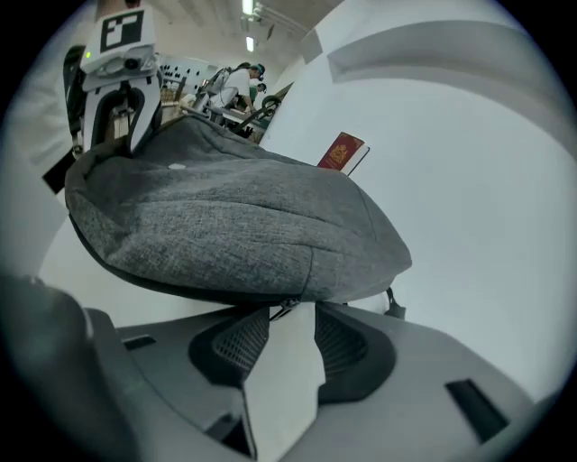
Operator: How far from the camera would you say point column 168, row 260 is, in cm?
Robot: 6.4 cm.
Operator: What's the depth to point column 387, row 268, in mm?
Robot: 127 mm.
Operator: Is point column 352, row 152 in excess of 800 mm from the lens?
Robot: No.
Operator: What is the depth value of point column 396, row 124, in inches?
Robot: 11.4 in.
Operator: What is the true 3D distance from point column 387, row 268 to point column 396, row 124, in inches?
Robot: 18.4 in.
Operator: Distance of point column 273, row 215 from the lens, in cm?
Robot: 10.5 cm.
